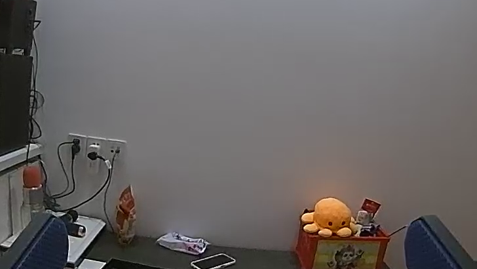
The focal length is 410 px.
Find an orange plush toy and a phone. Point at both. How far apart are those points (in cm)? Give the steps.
Orange plush toy: at (330, 218), depth ≈ 139.1 cm
Phone: at (221, 260), depth ≈ 143.8 cm
Gap in the image plane ≈ 43.3 cm
Depth gap = 143.8 - 139.1 = 4.7 cm
Distance = √(gap in the image plane² + depth gap²) = √(43.3² + 4.7²) = 43.6 cm
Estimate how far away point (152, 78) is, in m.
1.550
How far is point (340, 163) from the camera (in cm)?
158.6
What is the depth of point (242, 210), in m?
1.585
